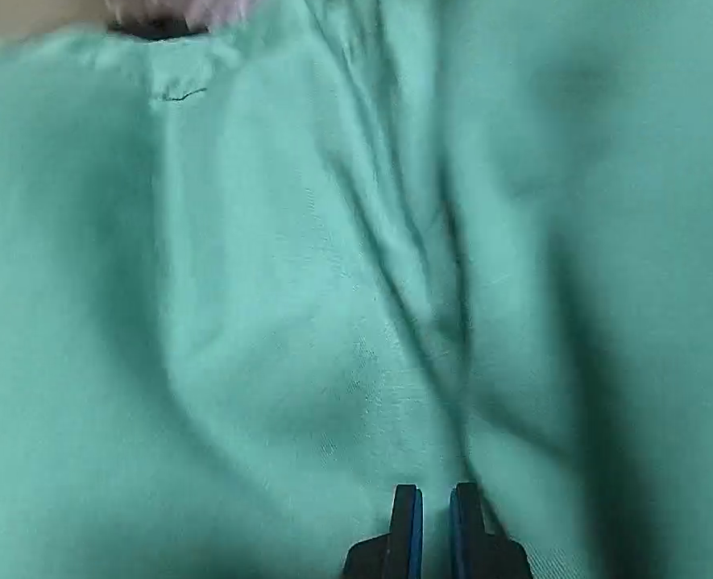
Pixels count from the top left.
- pixel (681, 146) depth from viewpoint: 9.2 centimetres
- more remote of pixel (650, 67) and pixel (690, 556): Pixel (650, 67)
- pixel (607, 343) depth (from camera): 10.1 centimetres
- depth of pixel (680, 356): 8.7 centimetres
- distance between pixel (640, 463) and pixel (692, 527): 1.9 centimetres
- pixel (640, 463) camera depth: 9.0 centimetres
- depth at pixel (692, 527): 7.7 centimetres
- measured distance pixel (681, 146) to pixel (690, 556): 9.2 centimetres
